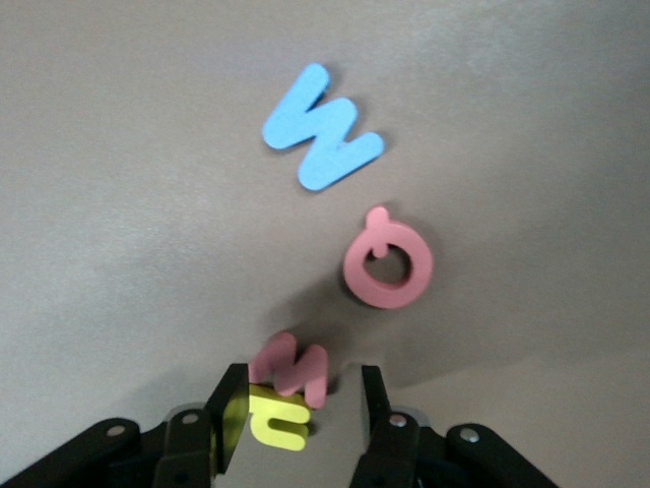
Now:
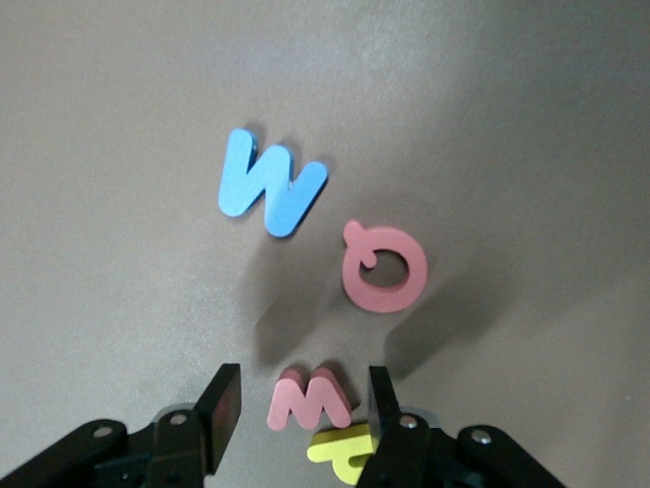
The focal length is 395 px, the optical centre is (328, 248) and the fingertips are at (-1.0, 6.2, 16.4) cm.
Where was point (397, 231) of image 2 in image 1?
[417, 236]
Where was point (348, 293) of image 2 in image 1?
[345, 272]
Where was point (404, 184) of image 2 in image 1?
[445, 196]
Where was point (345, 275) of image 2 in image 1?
[351, 254]
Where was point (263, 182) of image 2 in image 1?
[317, 129]
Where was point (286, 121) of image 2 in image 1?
[366, 81]
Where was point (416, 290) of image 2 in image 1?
[408, 297]
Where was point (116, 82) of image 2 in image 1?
out of view
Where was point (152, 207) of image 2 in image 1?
[193, 98]
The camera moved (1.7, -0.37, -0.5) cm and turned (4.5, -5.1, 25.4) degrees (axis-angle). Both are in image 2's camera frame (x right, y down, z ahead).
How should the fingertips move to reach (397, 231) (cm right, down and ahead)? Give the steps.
In image 1: (417, 236)
Lens distortion: small
Corrected for the turn = (417, 236) rotated by (-4.5, 5.1, -25.4) degrees = (446, 221)
Shift in x = 446 - 397 = 49 px
Pixels from centre = 446 - 328 = 118 px
Depth = (focal length · move right - pixels from centre · move ahead) / shift = (395 · 1.7 - 118 · (-0.5)) / 49 = (671.5 - (-59)) / 49 = 730.5 / 49 = 14.9 cm
Right of the camera = (x - centre x) · depth / focal length = (397 - 328) · 14.9 / 395 = 2.6 cm
Down from the camera = (y - centre y) · depth / focal length = (231 - 248) · 14.9 / 395 = -0.6 cm
From the fingertips = (right, down, depth) - fingertips = (2.6, -0.6, 14.9) - (-1.0, 6.2, 16.4) = (3.6, -6.8, -1.5) cm
Between the fingers? no
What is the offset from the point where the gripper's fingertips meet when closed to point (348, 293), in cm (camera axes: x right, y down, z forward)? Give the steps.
In image 1: (345, 272)
Lens distortion: small
Corrected for the turn = (345, 272) rotated by (-4.5, 5.1, -25.4) degrees = (395, 285)
Shift in x = 395 - 348 = 47 px
Pixels from centre = 395 - 328 = 67 px
Depth = (focal length · move right - pixels from centre · move ahead) / shift = (395 · 1.7 - 67 · (-0.5)) / 47 = (671.5 - (-33.5)) / 47 = 705 / 47 = 15.0 cm
Right of the camera = (x - centre x) · depth / focal length = (348 - 328) · 15.0 / 395 = 0.8 cm
Down from the camera = (y - centre y) · depth / focal length = (293 - 248) · 15.0 / 395 = 1.7 cm
From the fingertips = (right, down, depth) - fingertips = (0.8, 1.7, 15.0) - (-1.0, 6.2, 16.4) = (1.8, -4.5, -1.4) cm
Between the fingers? no
